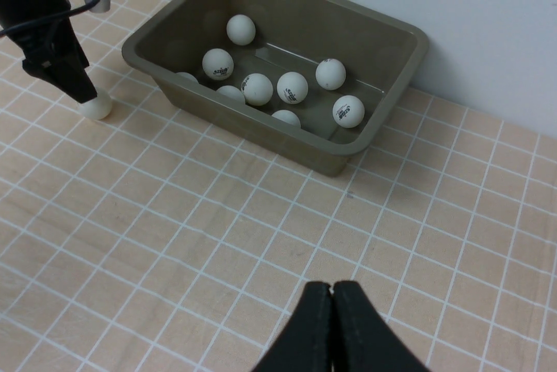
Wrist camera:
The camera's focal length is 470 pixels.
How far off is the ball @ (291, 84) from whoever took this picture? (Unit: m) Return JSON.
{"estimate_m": 0.583}

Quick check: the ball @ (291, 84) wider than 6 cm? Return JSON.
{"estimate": false}

